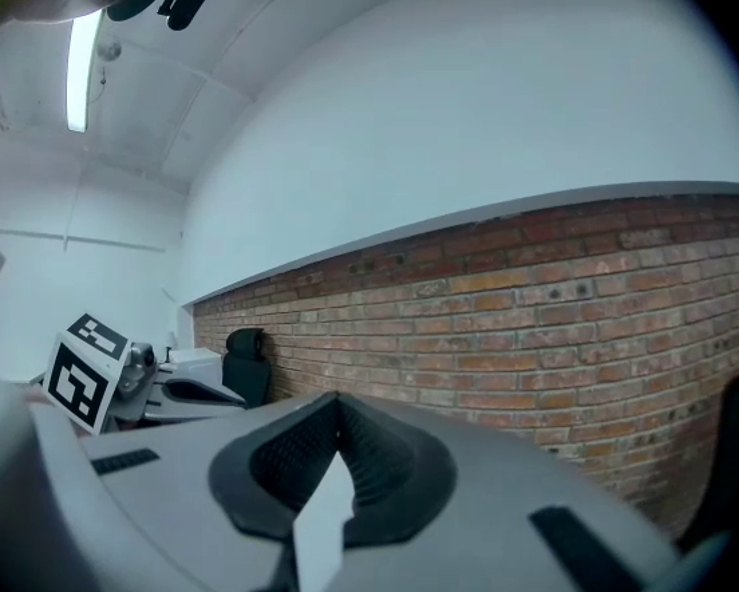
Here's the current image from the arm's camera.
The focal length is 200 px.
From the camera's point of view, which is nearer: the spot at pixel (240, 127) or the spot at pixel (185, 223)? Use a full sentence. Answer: Comparing how far the spot at pixel (240, 127) and the spot at pixel (185, 223) are from the camera, the nearer is the spot at pixel (240, 127).
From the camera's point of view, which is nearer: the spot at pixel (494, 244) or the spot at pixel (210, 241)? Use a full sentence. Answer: Comparing how far the spot at pixel (494, 244) and the spot at pixel (210, 241) are from the camera, the nearer is the spot at pixel (494, 244).
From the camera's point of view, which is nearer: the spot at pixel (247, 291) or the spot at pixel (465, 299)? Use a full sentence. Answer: Comparing how far the spot at pixel (247, 291) and the spot at pixel (465, 299) are from the camera, the nearer is the spot at pixel (465, 299).
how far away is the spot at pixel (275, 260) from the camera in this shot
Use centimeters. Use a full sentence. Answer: The camera is separated from the spot at pixel (275, 260) by 78.9cm.
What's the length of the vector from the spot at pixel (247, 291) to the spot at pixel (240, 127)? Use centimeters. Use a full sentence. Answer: A straight line from the spot at pixel (247, 291) to the spot at pixel (240, 127) would be 137.5cm long.
